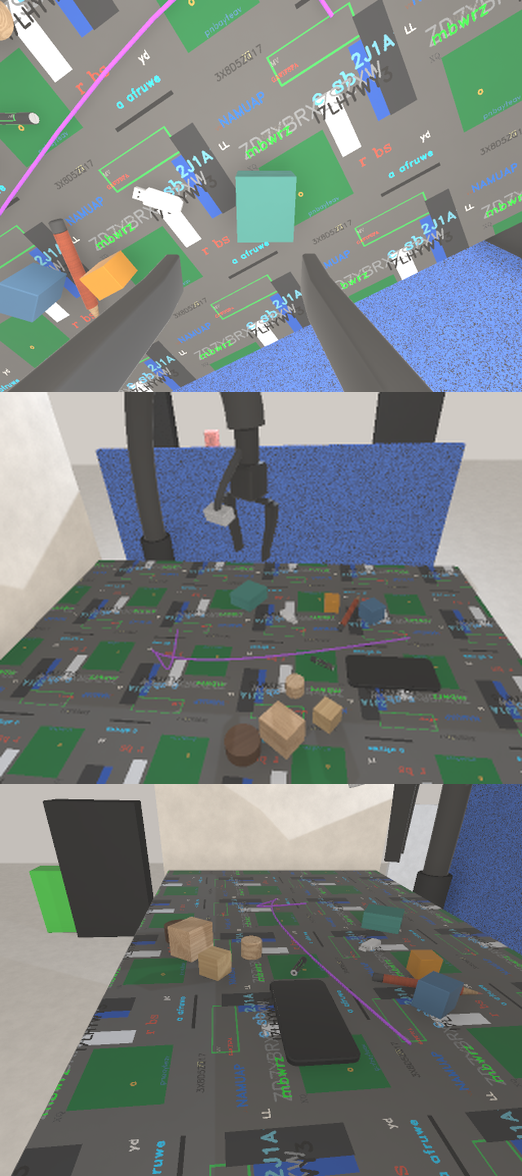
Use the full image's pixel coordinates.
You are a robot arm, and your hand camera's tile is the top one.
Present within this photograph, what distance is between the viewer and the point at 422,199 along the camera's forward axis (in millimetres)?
242

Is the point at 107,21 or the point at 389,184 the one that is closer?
the point at 107,21

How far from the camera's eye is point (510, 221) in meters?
0.253

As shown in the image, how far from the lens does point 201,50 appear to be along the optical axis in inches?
7.68

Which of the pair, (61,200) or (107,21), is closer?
(107,21)

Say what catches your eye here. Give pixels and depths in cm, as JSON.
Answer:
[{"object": "marker", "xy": [74, 264], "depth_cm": 24.0}, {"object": "block", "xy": [265, 206], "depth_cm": 20.7}, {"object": "cube", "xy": [108, 275], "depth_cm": 22.2}, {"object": "plug", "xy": [158, 199], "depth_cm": 22.3}, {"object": "battery", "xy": [18, 118], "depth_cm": 19.7}]

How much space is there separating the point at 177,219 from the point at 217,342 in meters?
0.179

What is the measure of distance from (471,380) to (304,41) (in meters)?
0.459

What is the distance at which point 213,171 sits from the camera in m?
0.226

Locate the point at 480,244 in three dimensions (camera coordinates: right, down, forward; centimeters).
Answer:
(43.7, 9.5, 44.1)

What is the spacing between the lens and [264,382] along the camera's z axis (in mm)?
435

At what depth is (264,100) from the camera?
0.208m

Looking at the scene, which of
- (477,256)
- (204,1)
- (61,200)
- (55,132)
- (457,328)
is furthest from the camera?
(477,256)

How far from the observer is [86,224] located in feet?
0.782

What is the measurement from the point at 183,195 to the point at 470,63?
0.303m

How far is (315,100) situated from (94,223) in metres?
0.262

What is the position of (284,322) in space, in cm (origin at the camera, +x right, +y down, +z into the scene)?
(3.0, 16.3, 28.5)

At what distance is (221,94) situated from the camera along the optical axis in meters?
0.206
